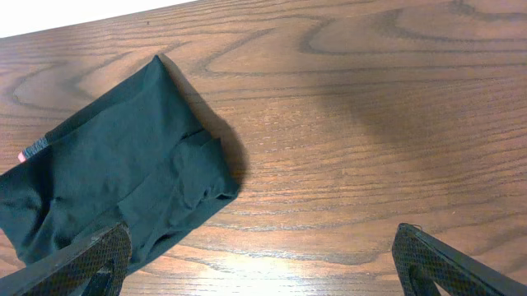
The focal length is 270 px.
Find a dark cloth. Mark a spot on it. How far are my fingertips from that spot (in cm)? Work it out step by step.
Where the fingertips would meet: at (260, 244), depth ≈ 9.5 cm
Dark cloth: at (127, 165), depth ≈ 31.9 cm
Ahead = object depth - fingertip depth = 31.9 - 9.5 = 22.4 cm
Right of the fingertips ≈ -16.0 cm
Down from the fingertips ≈ -1.2 cm
Total distance = √(ahead² + right² + down²) = √(22.4² + (-16.0)² + (-1.2)²) = 27.6 cm
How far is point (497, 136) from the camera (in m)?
0.255
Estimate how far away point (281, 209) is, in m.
0.284
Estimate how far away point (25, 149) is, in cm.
37.5
